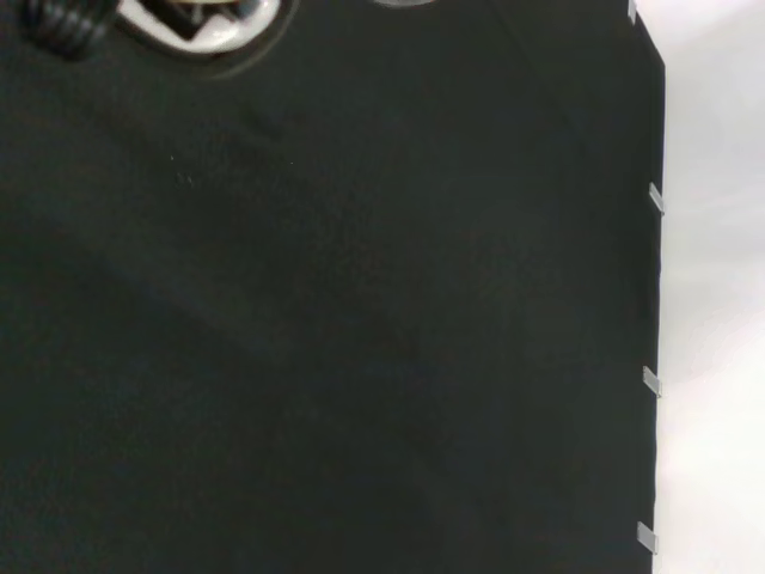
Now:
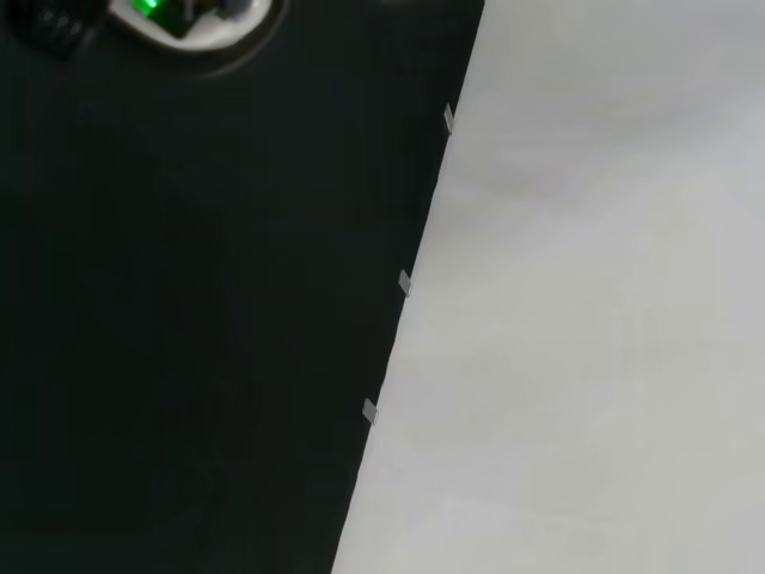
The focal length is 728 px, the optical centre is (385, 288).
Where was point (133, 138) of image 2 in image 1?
[319, 257]
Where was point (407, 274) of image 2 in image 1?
[651, 371]
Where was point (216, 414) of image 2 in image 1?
[462, 550]
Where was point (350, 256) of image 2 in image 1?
[578, 356]
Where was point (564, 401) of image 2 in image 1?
out of view
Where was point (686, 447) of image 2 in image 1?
out of view
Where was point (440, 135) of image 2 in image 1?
[651, 215]
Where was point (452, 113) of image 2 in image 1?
[659, 192]
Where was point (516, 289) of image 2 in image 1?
out of view
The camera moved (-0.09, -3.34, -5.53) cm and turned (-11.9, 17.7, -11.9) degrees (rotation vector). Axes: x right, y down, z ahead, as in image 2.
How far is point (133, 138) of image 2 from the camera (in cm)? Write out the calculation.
Match in image 1: (319, 257)
Lens distortion: small
With the camera's turn undone = (319, 257) rotated by (11.9, -17.7, 11.9) degrees = (98, 53)
Parallax in y = 53 - 138 = -85 px
Pixels from centre = 53 - 288 = -235 px
Depth = (focal length * move down - pixels from centre * move ahead) / parallax = (728 * (-3.34) - (-235) * (-5.53)) / (-85) = (-2431.52 - 1299.55) / (-85) = -3731.07 / (-85) = 43.9 cm
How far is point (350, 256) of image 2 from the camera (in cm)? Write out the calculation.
Match in image 1: (578, 356)
Lens distortion: small
With the camera's turn undone = (578, 356) rotated by (11.9, -17.7, 11.9) degrees = (348, 218)
Parallax in y = 218 - 256 = -38 px
Pixels from centre = 218 - 288 = -70 px
Depth = (focal length * move down - pixels from centre * move ahead) / parallax = (728 * (-3.34) - (-70) * (-5.53)) / (-38) = (-2431.52 - 387.1) / (-38) = -2818.62 / (-38) = 74.2 cm
